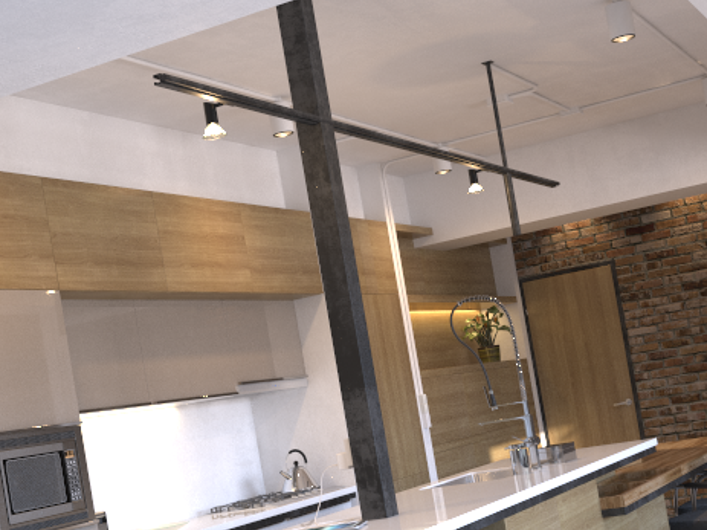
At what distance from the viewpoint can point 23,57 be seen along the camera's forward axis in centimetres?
323

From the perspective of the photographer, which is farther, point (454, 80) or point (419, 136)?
point (419, 136)

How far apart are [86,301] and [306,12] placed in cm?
188

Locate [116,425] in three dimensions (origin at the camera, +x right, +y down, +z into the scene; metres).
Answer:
(-1.20, 0.81, 6.76)

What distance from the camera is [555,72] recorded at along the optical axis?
728cm

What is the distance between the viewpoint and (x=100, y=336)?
611 cm

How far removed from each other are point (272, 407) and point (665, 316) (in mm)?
4002

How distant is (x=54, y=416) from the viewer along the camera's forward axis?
17.6 ft

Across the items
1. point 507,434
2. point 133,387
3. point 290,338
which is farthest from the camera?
point 507,434

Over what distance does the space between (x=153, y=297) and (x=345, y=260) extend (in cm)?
191

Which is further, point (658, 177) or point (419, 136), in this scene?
point (658, 177)

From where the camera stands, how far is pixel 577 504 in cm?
553

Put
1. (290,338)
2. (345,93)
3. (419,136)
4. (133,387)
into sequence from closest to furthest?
(133,387)
(345,93)
(290,338)
(419,136)

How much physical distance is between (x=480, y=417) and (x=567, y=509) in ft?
14.5

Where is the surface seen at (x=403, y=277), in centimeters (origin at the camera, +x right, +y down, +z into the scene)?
(34, 9, 942)

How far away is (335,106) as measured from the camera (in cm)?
712

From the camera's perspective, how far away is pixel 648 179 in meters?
9.03

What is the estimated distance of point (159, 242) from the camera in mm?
6360

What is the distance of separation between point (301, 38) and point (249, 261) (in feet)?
7.89

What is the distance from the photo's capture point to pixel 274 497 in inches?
289

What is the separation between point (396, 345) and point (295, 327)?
100cm

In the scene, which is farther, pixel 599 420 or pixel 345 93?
pixel 599 420

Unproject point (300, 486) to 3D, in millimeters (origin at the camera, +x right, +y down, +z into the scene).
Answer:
(-301, 1250, 7572)
